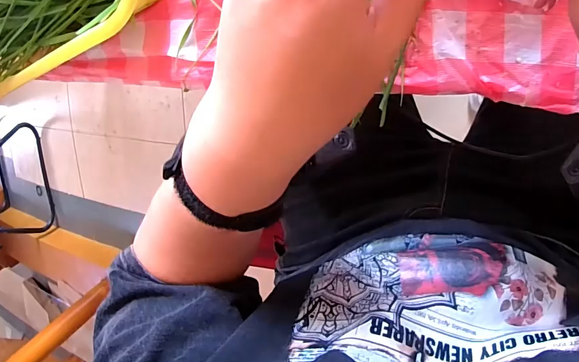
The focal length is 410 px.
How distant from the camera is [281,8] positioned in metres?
0.133

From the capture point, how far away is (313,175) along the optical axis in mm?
499

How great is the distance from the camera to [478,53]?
26.6 centimetres

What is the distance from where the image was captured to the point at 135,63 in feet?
1.218

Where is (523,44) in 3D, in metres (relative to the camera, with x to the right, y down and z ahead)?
(0.171, -0.098, 0.251)

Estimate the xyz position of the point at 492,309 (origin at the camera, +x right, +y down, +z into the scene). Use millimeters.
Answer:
(151, 107, 280)

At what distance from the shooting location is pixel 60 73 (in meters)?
0.437

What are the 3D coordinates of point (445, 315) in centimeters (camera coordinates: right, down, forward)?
(11.0, 10.5, 27.7)

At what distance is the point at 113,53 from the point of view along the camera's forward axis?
1.223 feet

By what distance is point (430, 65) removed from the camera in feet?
0.912

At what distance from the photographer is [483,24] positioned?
0.257 metres

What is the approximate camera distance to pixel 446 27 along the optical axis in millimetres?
264
